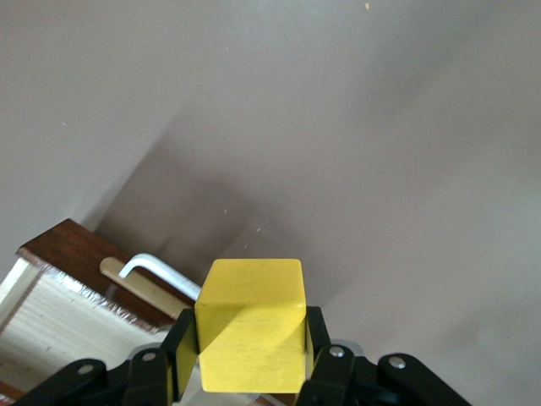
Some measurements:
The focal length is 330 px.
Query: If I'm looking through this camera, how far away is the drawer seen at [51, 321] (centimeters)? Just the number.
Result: 37.5
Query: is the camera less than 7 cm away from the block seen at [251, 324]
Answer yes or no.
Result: no
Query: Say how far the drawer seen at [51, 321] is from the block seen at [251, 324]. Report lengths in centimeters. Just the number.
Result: 34.9
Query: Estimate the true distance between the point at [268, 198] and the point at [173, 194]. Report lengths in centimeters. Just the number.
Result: 13.2
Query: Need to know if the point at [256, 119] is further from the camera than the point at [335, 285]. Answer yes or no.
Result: no
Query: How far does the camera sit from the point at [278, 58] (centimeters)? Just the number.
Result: 40.2
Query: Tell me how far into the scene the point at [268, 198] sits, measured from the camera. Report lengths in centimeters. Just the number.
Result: 46.1
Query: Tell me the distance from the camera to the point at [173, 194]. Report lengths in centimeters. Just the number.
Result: 45.5
